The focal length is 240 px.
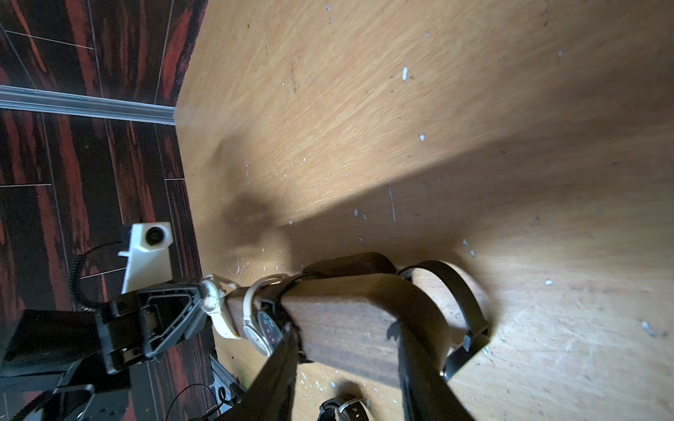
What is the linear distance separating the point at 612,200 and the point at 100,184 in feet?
3.08

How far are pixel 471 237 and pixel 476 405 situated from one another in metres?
0.11

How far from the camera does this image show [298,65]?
0.829ft

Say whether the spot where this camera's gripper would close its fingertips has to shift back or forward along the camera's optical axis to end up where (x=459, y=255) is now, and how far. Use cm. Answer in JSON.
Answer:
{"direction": "forward", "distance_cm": 6.0}

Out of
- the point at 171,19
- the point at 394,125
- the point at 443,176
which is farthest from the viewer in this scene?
the point at 171,19

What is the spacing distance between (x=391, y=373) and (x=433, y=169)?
12.4 cm

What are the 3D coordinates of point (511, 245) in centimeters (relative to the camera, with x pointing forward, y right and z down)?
(13.4, 9.7, 1.9)

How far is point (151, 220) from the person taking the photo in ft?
2.29

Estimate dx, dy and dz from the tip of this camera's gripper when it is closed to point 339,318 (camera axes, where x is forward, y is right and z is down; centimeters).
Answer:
(2.6, -0.2, 0.2)

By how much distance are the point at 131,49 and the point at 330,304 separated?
0.69 m

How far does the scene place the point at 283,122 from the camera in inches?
11.29

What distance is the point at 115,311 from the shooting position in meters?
0.23

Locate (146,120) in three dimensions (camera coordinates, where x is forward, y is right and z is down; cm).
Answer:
(72.1, -59.7, -25.1)

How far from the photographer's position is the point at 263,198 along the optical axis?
35.1cm

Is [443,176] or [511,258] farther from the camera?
[443,176]

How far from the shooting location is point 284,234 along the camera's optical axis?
31.9cm

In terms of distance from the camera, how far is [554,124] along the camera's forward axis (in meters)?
0.12

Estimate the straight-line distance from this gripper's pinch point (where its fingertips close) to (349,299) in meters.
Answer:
0.02

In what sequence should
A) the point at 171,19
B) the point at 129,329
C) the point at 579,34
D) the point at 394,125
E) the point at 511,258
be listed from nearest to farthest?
the point at 579,34
the point at 511,258
the point at 394,125
the point at 129,329
the point at 171,19

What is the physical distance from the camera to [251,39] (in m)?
0.32

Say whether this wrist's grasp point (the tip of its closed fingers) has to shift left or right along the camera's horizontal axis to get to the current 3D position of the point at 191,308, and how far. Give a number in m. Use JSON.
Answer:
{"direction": "left", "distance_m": 0.152}

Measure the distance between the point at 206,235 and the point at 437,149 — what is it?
62.1 cm

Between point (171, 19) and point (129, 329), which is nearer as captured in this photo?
point (129, 329)

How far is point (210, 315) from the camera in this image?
0.837 feet

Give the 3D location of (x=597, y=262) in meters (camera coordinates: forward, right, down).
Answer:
(0.110, 0.120, 0.024)

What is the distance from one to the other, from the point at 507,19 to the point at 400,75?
6.4 cm

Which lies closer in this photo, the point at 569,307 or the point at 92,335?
the point at 569,307
